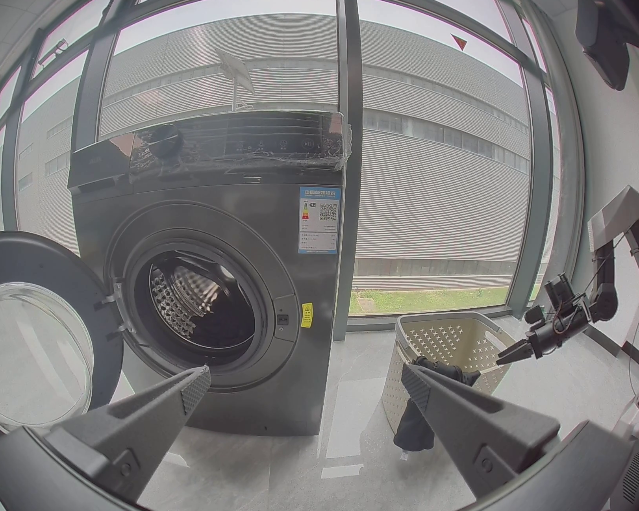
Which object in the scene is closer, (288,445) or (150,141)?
(150,141)

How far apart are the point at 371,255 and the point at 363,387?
622mm

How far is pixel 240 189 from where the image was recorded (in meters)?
0.303

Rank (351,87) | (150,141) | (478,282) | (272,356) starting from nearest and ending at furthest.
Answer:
(150,141), (272,356), (351,87), (478,282)

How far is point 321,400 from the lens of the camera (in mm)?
454

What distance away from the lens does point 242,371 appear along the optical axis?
405mm

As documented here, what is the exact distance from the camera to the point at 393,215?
100.2cm

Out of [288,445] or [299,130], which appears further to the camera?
[288,445]

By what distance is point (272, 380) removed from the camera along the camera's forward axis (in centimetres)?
41.5

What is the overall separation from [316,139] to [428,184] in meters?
0.907

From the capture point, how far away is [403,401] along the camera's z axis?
19.44 inches

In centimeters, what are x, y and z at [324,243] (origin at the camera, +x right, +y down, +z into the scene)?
(0.9, -2.0, 34.4)

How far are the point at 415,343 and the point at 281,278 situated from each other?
56.9 cm

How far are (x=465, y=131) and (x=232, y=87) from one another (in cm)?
123.2

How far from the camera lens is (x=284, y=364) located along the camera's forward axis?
0.406 metres

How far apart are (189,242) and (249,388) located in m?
0.363

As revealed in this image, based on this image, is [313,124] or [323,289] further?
[323,289]

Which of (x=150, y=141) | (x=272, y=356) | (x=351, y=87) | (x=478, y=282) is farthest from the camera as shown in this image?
(x=478, y=282)

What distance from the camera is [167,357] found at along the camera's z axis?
378 mm

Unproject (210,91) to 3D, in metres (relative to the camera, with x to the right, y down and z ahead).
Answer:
(-0.501, -0.804, 0.748)

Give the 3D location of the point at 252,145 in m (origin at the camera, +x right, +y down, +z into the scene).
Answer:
(-0.099, -0.171, 0.284)

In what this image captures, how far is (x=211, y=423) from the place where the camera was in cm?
44.9

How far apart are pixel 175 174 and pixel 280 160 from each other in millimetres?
177
